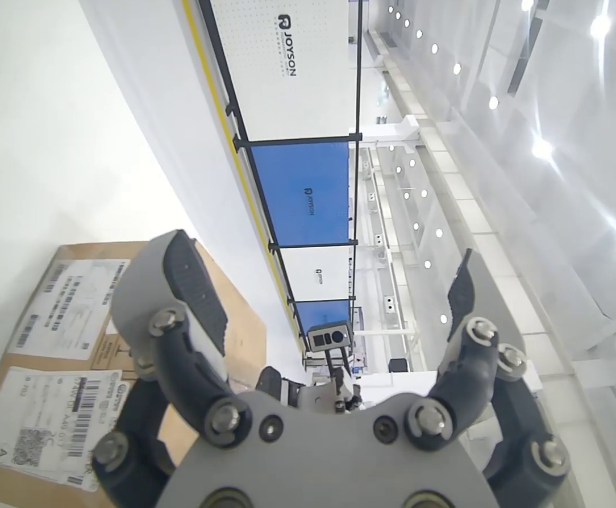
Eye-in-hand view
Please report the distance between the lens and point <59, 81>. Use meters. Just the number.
0.303

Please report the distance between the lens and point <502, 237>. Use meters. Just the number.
5.415

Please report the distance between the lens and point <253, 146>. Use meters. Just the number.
2.606

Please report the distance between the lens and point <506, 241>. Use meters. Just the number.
5.349

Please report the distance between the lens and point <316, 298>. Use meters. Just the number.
4.590

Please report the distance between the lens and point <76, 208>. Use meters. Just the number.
0.336

